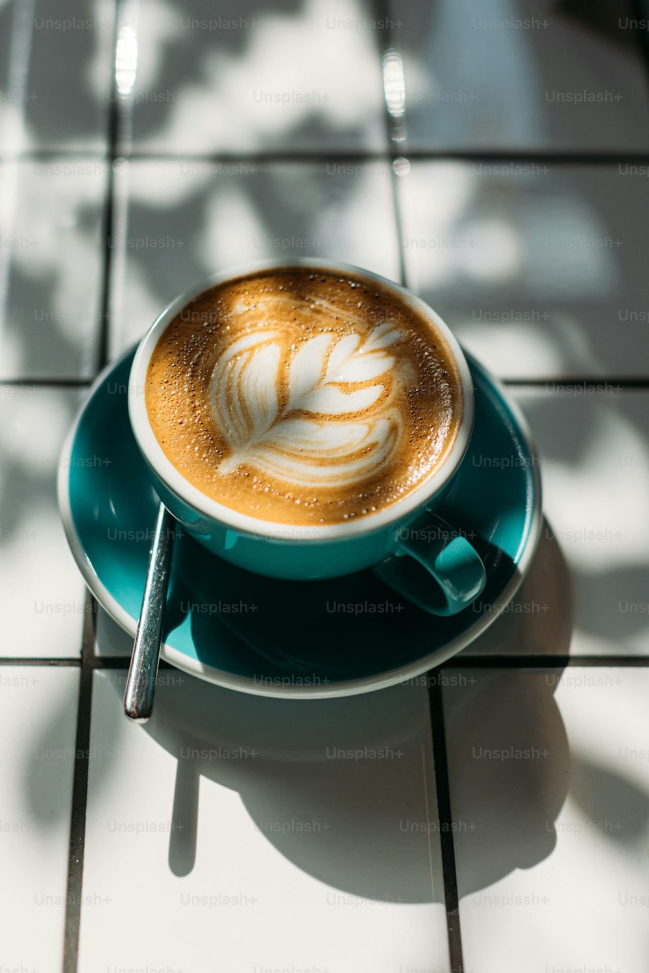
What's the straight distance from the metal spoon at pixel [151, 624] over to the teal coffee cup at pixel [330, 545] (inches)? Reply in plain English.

2.4 in or so.

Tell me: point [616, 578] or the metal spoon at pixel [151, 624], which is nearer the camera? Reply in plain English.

The metal spoon at pixel [151, 624] is closer.

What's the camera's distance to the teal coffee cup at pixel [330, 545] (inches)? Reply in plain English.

Estimated at 14.8 in.

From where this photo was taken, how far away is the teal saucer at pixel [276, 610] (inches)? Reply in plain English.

16.0 in.

